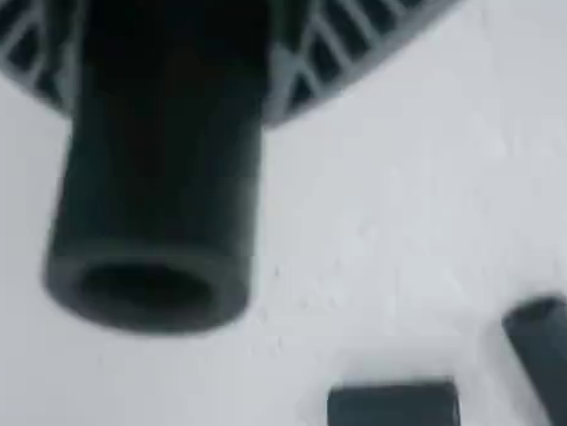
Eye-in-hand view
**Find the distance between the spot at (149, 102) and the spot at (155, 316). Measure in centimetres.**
About 4.4 cm, straight-line.

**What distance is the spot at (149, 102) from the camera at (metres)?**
Roughly 0.105 m.

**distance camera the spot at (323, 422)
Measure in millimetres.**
That's 263 mm.

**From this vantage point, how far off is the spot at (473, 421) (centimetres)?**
The camera is 26.2 cm from the spot at (473, 421).

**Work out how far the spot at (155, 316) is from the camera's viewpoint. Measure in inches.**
I'd say 4.7 in.

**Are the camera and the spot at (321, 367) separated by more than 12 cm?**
yes

